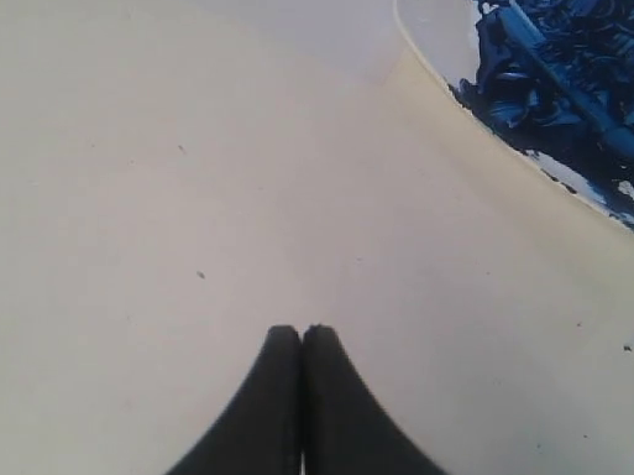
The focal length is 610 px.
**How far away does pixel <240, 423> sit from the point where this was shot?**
approx. 8.2 cm

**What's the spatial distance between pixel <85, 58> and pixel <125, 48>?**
approx. 2.4 cm

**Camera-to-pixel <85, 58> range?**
approx. 36.4 cm

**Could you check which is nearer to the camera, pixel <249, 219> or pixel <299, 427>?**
pixel <299, 427>

